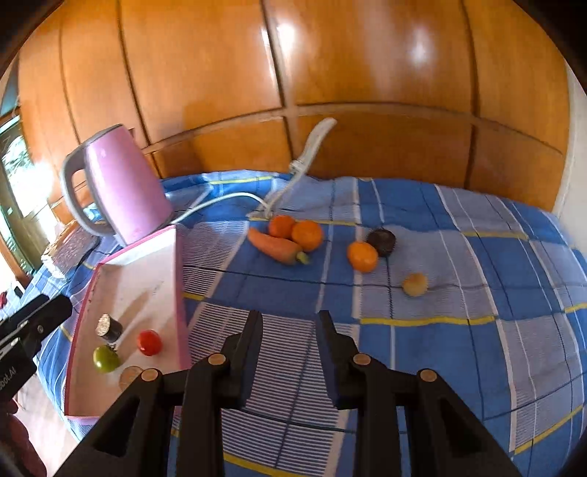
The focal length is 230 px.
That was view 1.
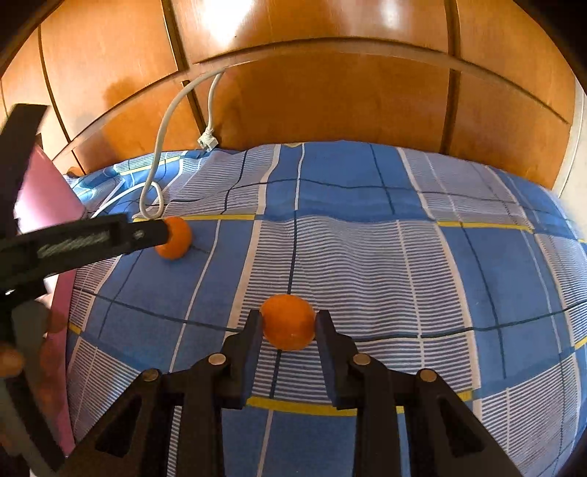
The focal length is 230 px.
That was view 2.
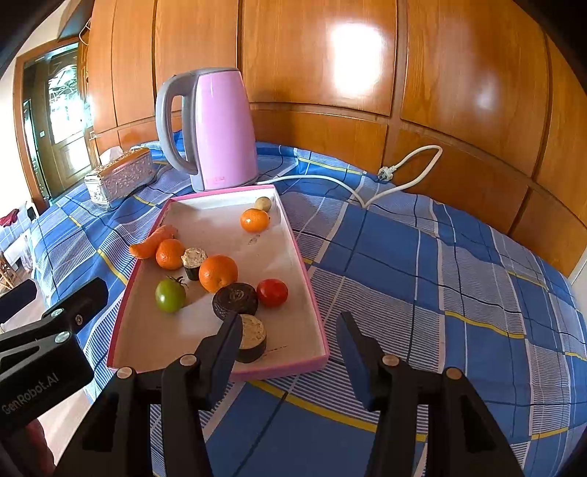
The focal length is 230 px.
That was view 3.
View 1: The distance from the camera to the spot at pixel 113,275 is 32.0 centimetres.
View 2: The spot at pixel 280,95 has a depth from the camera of 25.2 centimetres.
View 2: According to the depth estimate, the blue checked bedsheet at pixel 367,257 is 16.9 centimetres from the camera.
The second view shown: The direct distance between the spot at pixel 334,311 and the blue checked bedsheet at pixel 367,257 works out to 5.2 centimetres.
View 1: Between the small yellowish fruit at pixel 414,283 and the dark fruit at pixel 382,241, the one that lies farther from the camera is the dark fruit.
